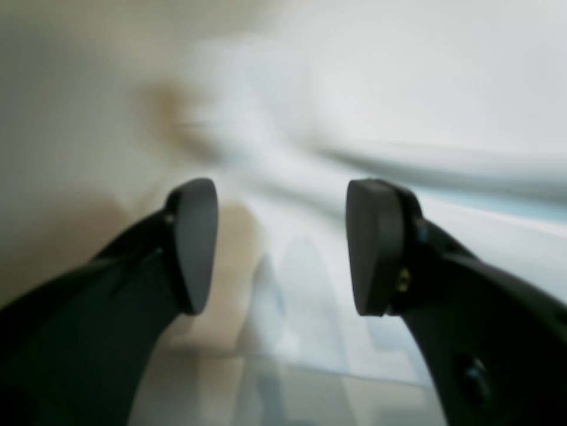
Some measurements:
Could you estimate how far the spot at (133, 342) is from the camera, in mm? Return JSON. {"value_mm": 75}
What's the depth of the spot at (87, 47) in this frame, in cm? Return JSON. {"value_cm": 23.5}
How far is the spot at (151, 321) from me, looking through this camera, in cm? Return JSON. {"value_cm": 8.1}
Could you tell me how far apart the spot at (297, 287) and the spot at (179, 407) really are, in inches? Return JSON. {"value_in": 3.1}
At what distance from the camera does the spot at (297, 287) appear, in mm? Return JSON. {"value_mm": 155}
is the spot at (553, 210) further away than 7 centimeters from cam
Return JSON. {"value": true}
